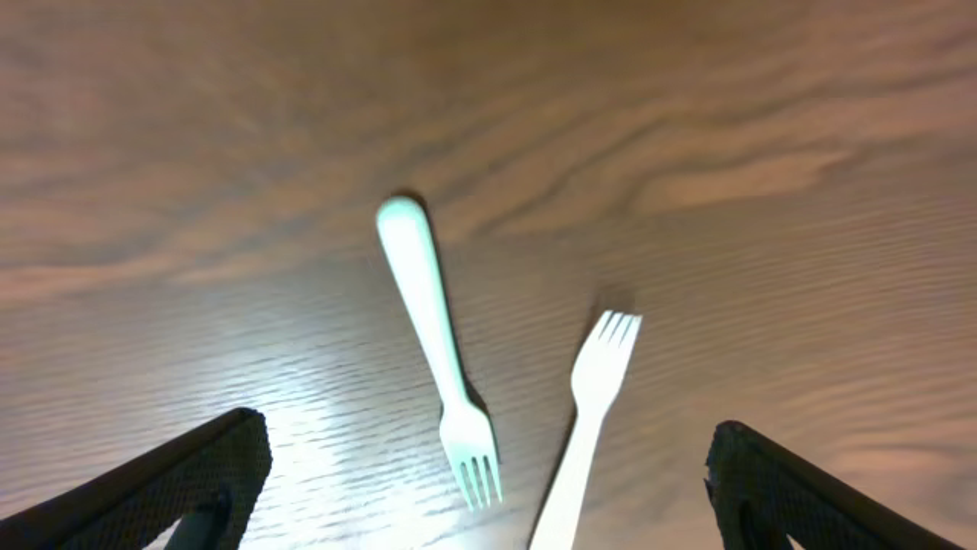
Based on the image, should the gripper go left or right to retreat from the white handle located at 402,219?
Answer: Right
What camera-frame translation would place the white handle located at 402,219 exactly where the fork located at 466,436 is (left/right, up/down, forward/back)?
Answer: Right: 28mm, then down: 108mm, then forward: 27mm
